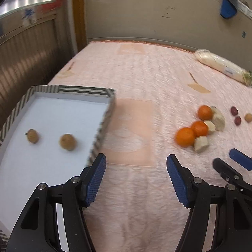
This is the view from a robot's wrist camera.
Input: What distance separates the surface at (126, 52) from the camera? In cm, please. Return JSON.
Output: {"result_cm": 39}
Input: What's the depth to the tray located at (38, 117)? In cm, please. Return JSON.
Output: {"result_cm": 21}
Input: Work out how far the surface at (214, 55) is from the camera's viewpoint. In cm, please. Return JSON.
Output: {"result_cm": 33}
Input: How far is the surface at (152, 93) from where the picture was taken? In cm, please. Return JSON.
Output: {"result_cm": 26}
